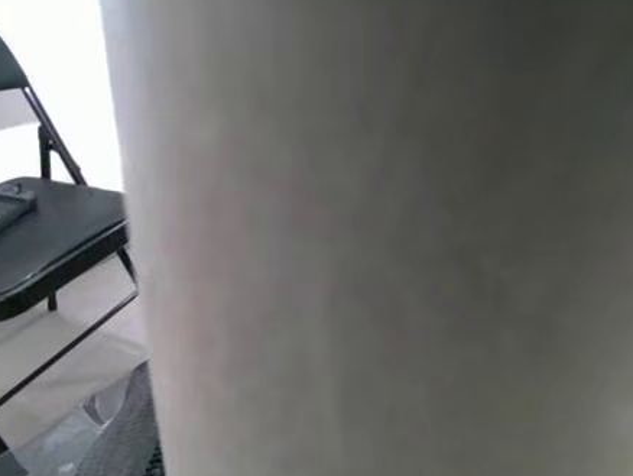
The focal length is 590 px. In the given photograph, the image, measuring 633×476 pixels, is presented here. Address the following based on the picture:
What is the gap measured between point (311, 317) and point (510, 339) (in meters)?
0.016

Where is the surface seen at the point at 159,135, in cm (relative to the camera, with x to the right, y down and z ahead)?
(-1.2, -0.8, 4.6)

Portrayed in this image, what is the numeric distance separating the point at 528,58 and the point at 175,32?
25mm

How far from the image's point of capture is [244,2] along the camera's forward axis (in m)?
0.040

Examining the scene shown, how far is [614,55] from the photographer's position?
40 mm

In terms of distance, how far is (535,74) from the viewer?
0.040 meters

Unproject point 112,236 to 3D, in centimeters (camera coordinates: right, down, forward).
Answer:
(-32.3, -0.2, 91.4)

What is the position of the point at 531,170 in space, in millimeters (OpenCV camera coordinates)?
(15, -5, 42)

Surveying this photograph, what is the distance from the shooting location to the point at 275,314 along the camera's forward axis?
0.047 m

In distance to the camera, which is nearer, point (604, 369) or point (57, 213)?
point (604, 369)

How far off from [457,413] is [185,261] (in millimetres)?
26

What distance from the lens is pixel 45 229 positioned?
896 mm

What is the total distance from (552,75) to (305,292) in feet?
0.077

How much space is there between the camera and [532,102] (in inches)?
1.61

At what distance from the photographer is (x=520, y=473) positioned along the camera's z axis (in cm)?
5.3

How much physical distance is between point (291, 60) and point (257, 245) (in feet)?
0.046

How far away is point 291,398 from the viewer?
5.0cm

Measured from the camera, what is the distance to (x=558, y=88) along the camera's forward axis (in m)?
0.041

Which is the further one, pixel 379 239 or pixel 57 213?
pixel 57 213

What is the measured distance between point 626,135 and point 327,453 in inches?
1.39
